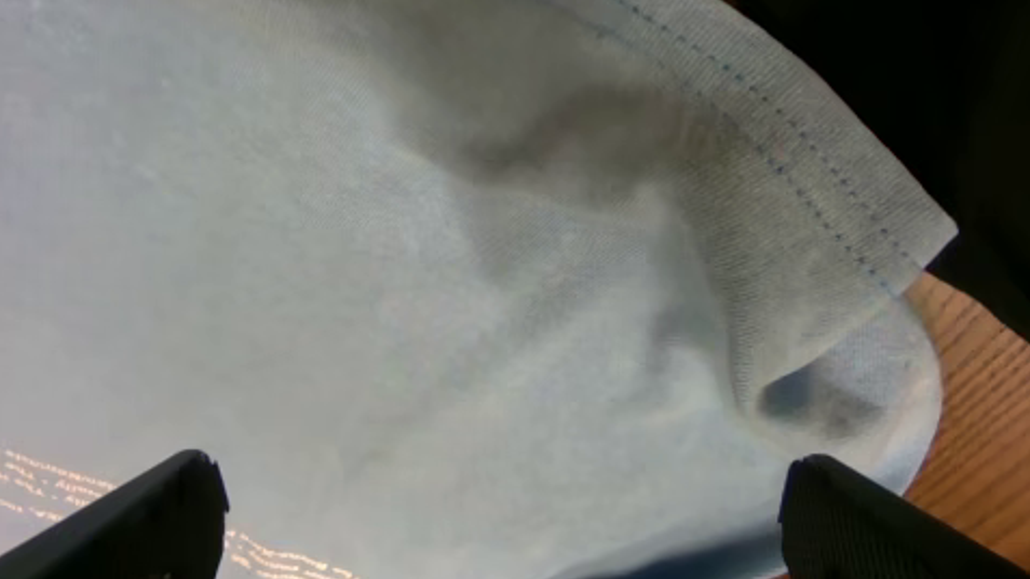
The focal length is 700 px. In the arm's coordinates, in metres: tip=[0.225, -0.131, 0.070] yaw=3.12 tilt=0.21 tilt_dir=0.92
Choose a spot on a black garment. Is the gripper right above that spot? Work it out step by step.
Black garment: at (985, 44)
Going straight down, the gripper lands at: (545, 203)
Error right in the image ≈ 0.072 m
Error up in the image ≈ 0.044 m
Image right, in the arm's axes = (cos(yaw), sin(yaw)) = (cos(3.12), sin(3.12)) = (-1.000, 0.022)
Image up, in the arm's axes = (-sin(yaw), cos(yaw)) = (-0.022, -1.000)
Move = error right × image right + error up × image up = 0.072 × (-1.000, 0.022) + 0.044 × (-0.022, -1.000) = (-0.073, -0.042) m
New position = tip + move = (0.225, -0.131) + (-0.073, -0.042) = (0.152, -0.173) m
Distance to move = √((-0.073)² + (-0.042)²) = 0.084 m
Lined up (within 0.02 m)? 0.084 ≥ 0.02, so no
